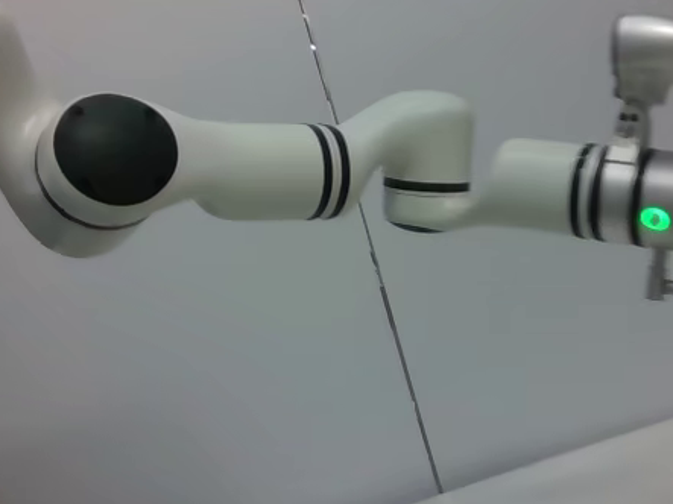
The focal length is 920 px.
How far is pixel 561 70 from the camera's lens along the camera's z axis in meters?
0.92

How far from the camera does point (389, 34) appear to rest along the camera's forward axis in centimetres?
89.8

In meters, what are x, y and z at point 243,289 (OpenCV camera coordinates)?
(-0.089, 0.036, 0.890)

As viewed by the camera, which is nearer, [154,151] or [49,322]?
[154,151]

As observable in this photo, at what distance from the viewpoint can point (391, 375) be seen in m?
0.90

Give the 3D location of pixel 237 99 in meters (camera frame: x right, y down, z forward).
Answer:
(-0.094, -0.146, 0.883)

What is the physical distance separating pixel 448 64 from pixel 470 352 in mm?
287

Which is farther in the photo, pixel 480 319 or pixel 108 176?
pixel 480 319

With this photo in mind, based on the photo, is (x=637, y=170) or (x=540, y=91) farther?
(x=540, y=91)

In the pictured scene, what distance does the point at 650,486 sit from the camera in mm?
743

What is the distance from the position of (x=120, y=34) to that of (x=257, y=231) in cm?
22.2

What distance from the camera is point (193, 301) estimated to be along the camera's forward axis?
2.903 feet

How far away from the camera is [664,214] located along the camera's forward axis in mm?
518

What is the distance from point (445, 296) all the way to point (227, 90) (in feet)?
0.96

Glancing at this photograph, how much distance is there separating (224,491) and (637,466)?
0.38 m

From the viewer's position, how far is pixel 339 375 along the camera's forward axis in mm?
898

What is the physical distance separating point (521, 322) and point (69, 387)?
17.24 inches

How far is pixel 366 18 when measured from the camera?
0.90 metres

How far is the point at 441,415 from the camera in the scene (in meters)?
0.91

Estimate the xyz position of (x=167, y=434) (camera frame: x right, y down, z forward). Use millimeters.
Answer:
(-158, 172, 880)

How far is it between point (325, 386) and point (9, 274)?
31.1cm
